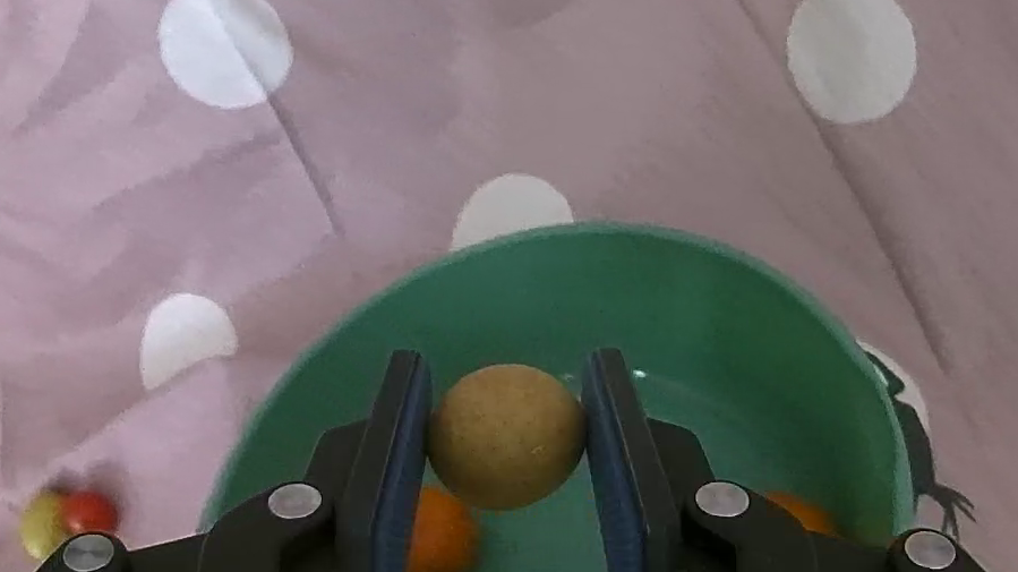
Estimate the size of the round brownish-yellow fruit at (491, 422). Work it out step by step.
Real size ≈ 2.3 cm
Edge pixels: (454, 385), (556, 487)
Apparent size = √((556 - 454)² + (487 - 385)²) = 144 px
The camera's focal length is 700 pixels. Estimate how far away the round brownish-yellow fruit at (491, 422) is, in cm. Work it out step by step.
Distance = focal length × real size / apparent size = 700 × 2.3 / 144 = 11.2 cm
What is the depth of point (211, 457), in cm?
29.6
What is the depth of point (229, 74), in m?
0.332
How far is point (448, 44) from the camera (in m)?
0.367
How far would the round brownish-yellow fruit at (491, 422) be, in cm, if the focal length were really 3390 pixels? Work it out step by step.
Distance = focal length × real size / apparent size = 3390 × 2.3 / 144 = 54.1 cm
